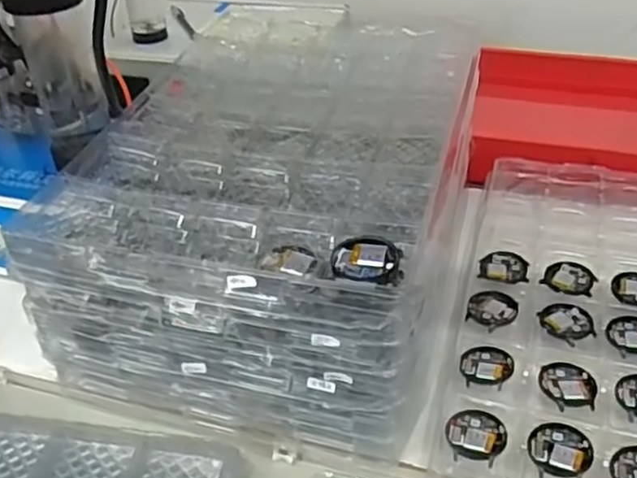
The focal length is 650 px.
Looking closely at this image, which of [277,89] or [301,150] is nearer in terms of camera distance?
[301,150]

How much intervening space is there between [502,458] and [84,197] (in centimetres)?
38.1

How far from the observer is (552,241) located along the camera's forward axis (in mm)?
674

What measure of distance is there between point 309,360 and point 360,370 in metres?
0.04

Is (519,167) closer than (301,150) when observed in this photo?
No

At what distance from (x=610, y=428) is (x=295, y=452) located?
0.24 meters

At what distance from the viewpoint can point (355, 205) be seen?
0.49 m

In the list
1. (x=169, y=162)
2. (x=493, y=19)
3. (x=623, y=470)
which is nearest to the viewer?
(x=623, y=470)

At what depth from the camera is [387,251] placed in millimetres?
435

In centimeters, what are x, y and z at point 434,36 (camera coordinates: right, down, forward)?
(12.7, -22.1, 70.8)

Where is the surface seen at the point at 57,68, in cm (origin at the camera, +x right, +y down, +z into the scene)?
(-25.3, -16.5, 62.7)

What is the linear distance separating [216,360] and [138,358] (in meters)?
0.07

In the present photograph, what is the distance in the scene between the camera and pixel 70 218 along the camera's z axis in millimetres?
501

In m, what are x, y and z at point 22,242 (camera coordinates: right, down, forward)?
(-0.219, 0.003, 0.479)

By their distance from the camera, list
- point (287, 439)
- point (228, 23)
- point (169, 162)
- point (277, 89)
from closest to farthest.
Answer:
point (287, 439) → point (169, 162) → point (277, 89) → point (228, 23)

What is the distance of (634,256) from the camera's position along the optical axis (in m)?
0.65

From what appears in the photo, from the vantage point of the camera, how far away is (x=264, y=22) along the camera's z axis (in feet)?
2.46

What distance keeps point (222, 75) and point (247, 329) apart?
0.34 m

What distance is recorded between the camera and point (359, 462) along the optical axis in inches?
19.74

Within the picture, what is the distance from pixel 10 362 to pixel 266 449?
0.26 meters

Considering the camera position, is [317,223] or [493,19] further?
[493,19]

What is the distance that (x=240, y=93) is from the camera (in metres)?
0.65

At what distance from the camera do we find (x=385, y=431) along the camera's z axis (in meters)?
0.47
